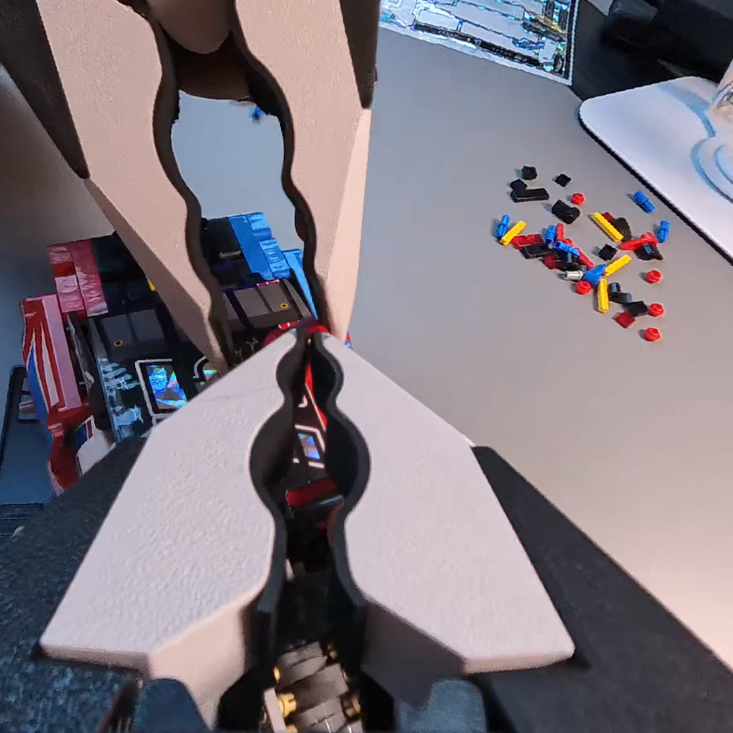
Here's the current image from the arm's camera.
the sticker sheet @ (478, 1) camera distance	499 millimeters
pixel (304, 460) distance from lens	160 millimeters
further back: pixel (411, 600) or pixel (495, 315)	pixel (495, 315)
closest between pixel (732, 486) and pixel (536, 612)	pixel (536, 612)
